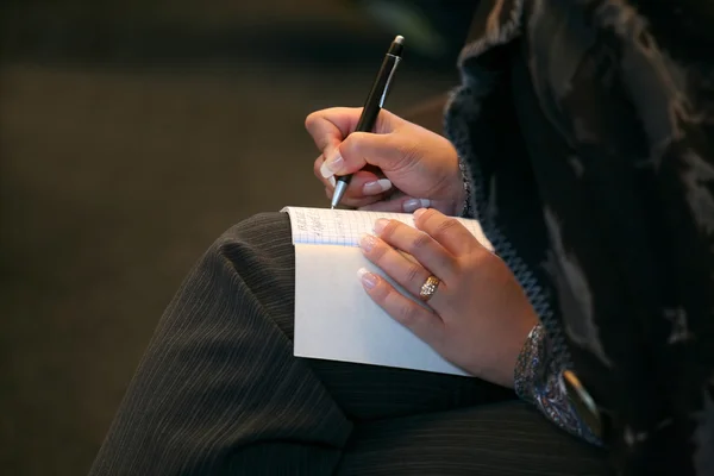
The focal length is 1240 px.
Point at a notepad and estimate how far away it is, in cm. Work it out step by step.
Location: (346, 298)
Endpoints: (301, 207), (394, 367)
Size in the image = sqrt((394 - 301)^2 + (367 - 207)^2) = 185 px
True size ≈ 12.2 cm
Depth = focal length * true size / size in the image = 1240 * 12.2 / 185 = 81.8 cm
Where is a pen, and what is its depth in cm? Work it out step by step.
Location: (373, 106)
Endpoints: (332, 207), (401, 36)
Size in the image = sqrt((401 - 332)^2 + (207 - 36)^2) = 184 px
True size ≈ 15.5 cm
Depth = focal length * true size / size in the image = 1240 * 15.5 / 184 = 104.5 cm
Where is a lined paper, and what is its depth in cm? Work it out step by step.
Location: (351, 226)
Endpoints: (292, 224), (482, 231)
Size in the image = sqrt((482 - 292)^2 + (231 - 224)^2) = 190 px
True size ≈ 13.4 cm
Depth = focal length * true size / size in the image = 1240 * 13.4 / 190 = 87.5 cm
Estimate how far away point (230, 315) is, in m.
0.794
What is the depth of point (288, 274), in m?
0.828
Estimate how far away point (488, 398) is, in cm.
83.8
